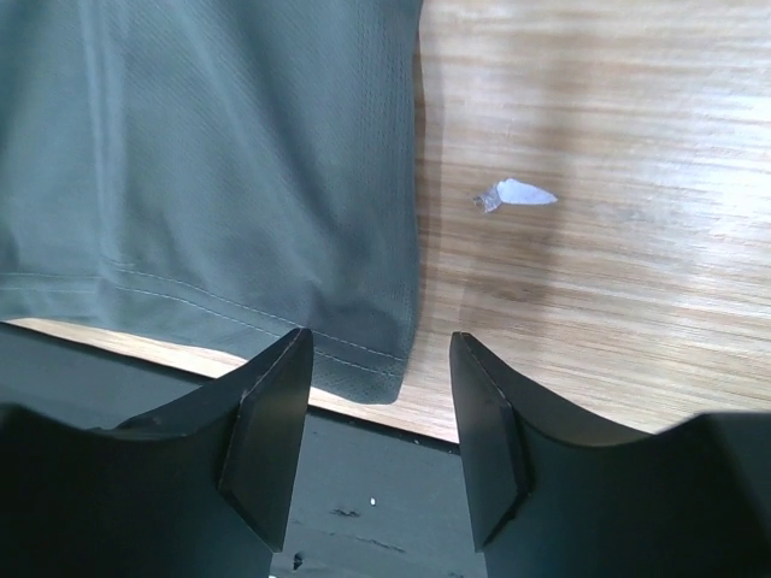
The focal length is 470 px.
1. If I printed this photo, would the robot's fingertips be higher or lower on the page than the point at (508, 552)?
Higher
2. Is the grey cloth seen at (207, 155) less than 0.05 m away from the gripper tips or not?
No
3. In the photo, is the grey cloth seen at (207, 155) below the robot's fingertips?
No
